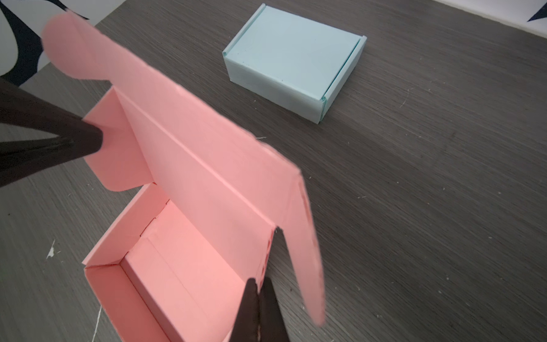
**Question:** Give me the range from the camera to pixel 177,310. In cm, please. Just the number.
**Answer:** 20.5

**Question:** Depth reading at pixel 477,285 in cm? Just the number.
**Answer:** 20.0

**Question:** Please tell me the depth of pixel 192,278 as seen from the camera. In cm, please. Just the number.
**Answer:** 21.4

**Question:** i need the depth for pixel 213,33
In cm, please. Just the number.
**Answer:** 34.7

**Question:** What's the camera depth reading for pixel 454,232 in cm? Just the number.
**Answer:** 21.7

**Question:** Tell me which of pixel 120,161 and pixel 136,295 is more distant from the lens.
**Answer:** pixel 136,295

